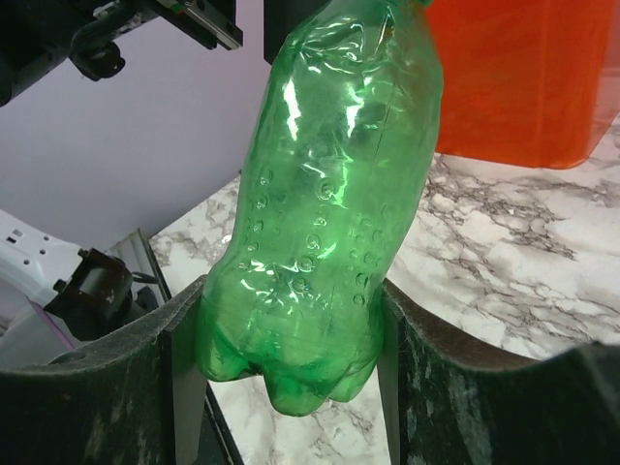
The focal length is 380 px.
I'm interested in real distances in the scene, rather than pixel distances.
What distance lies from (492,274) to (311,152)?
358 millimetres

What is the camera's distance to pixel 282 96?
10.7 cm

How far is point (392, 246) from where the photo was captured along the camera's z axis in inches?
4.33

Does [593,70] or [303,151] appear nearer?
[303,151]

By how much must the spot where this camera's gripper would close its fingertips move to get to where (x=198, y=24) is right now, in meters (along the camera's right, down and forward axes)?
(-0.048, -0.118, 0.026)

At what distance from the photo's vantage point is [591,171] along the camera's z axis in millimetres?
442

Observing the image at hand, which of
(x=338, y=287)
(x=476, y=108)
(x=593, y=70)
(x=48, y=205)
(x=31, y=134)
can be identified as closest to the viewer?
(x=338, y=287)

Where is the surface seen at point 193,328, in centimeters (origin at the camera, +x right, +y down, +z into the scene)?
(-3.4, 2.7, 10.8)

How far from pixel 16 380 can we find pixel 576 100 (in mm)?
495

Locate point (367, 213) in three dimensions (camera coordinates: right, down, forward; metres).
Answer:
(0.015, -0.006, 0.105)

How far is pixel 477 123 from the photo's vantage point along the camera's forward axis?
48.6cm

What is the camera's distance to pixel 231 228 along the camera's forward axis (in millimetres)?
640

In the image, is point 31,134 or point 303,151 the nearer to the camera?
point 303,151

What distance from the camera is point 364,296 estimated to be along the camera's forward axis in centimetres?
10.5

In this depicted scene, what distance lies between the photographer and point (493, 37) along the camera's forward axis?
0.391 m

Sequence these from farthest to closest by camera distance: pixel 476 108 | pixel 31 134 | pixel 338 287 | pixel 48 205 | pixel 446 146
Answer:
pixel 48 205
pixel 31 134
pixel 446 146
pixel 476 108
pixel 338 287

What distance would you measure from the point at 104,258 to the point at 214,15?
14.31 inches

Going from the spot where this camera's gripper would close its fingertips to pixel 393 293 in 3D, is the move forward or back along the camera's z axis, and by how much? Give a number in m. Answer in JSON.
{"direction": "back", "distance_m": 0.028}

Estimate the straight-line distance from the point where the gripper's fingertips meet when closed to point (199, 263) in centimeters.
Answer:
49.0

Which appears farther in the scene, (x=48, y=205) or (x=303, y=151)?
(x=48, y=205)

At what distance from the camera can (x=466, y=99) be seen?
0.469 metres

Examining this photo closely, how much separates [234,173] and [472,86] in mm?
500

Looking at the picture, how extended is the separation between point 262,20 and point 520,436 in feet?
2.553

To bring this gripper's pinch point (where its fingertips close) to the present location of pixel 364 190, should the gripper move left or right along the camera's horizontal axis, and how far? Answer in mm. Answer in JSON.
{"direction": "right", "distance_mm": 20}

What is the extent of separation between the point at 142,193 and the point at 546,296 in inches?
26.45

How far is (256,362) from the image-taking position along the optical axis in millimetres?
99

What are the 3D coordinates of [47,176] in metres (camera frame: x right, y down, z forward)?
(-0.445, -0.098, 0.630)
